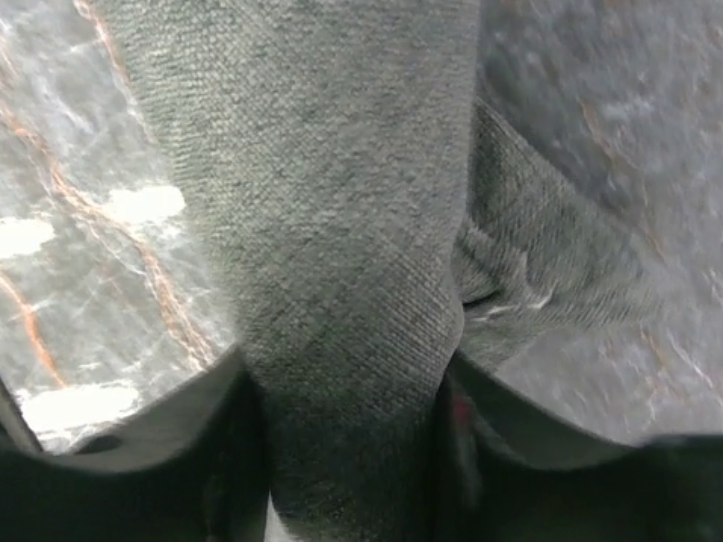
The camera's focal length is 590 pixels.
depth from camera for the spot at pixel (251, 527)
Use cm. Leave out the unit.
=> 10.2
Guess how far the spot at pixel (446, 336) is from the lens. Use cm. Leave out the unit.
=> 10.8
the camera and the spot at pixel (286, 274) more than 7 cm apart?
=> yes
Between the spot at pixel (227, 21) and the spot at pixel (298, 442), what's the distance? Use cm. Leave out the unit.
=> 7.3
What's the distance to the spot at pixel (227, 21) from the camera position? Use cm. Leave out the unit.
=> 8.9
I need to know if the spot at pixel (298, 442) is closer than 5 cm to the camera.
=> no
